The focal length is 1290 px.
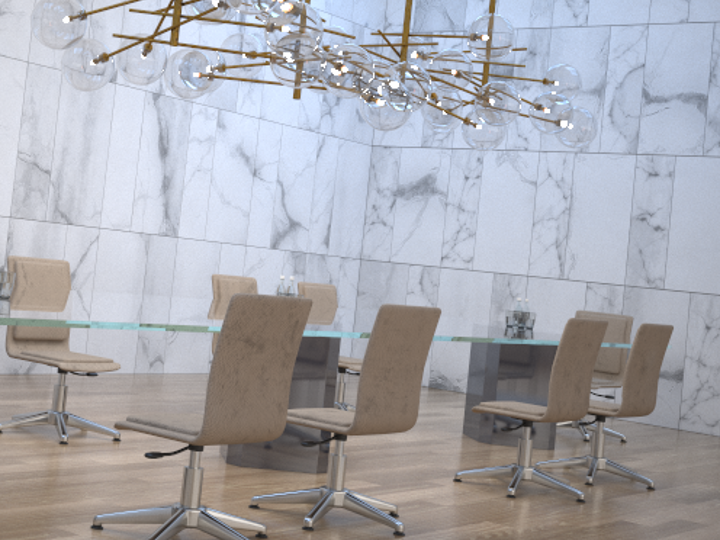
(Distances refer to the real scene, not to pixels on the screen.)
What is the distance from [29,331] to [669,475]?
14.2ft

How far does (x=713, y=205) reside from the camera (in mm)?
12055

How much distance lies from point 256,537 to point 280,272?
779 centimetres

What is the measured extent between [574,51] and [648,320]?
273 centimetres

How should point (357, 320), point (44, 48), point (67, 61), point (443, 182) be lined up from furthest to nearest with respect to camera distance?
point (443, 182), point (44, 48), point (357, 320), point (67, 61)

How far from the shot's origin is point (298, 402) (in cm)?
706

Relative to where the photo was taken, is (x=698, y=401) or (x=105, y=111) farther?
(x=698, y=401)

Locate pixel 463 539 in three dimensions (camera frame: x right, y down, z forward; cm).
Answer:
(45, 118, 581)

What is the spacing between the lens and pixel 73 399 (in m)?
9.03

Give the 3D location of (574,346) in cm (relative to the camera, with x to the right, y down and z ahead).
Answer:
(115, 41, 718)

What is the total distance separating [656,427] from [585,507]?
5229mm

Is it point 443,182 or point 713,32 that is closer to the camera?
point 713,32

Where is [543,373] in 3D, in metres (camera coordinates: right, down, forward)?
(1.30, 0.73, 9.41)

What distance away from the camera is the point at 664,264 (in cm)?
1229

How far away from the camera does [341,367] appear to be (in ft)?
31.6

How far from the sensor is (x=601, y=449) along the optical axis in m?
8.25

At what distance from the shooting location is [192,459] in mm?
5079

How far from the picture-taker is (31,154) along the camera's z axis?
33.2 ft

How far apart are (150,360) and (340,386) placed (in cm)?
251

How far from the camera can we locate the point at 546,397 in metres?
9.42

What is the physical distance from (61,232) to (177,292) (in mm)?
1572

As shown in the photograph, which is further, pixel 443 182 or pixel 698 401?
pixel 443 182

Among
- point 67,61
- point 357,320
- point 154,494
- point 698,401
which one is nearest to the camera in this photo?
point 154,494
